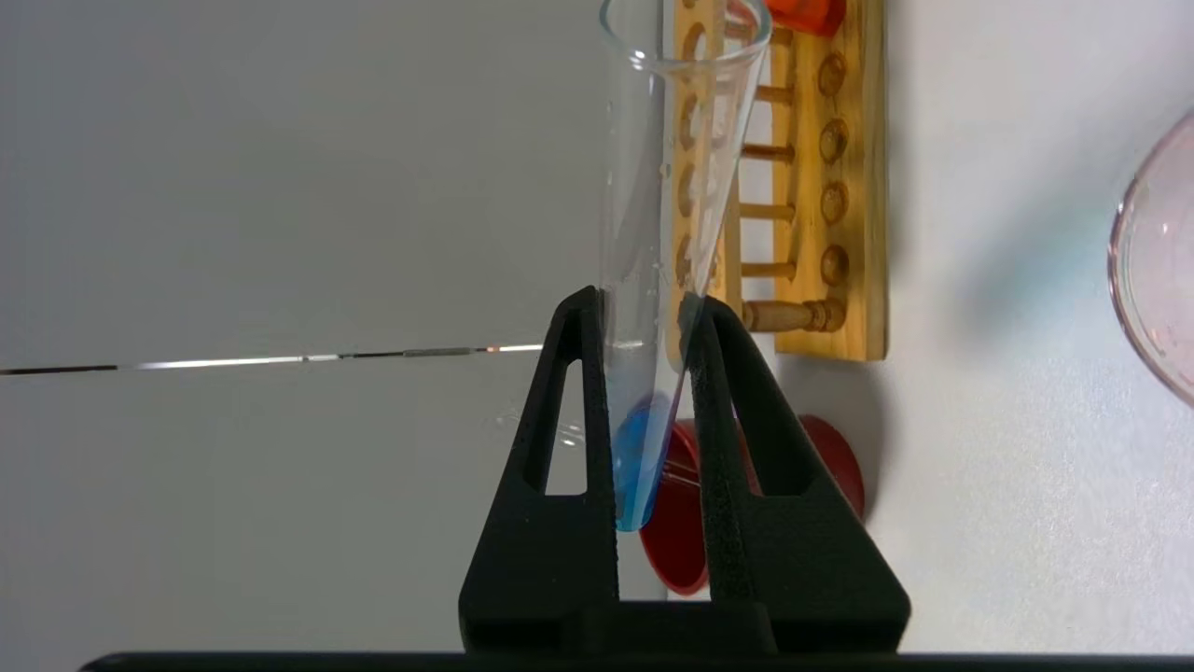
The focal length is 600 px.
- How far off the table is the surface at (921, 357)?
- 0 millimetres
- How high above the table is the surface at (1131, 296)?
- 33 millimetres
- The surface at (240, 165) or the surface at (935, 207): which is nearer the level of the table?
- the surface at (935, 207)
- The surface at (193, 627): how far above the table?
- 340 millimetres
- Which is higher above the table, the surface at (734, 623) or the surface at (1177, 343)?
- the surface at (734, 623)
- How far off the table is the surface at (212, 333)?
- 319 millimetres
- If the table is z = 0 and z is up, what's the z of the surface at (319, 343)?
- 257 millimetres
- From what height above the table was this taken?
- 220 millimetres
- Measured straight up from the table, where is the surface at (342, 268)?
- 240 millimetres
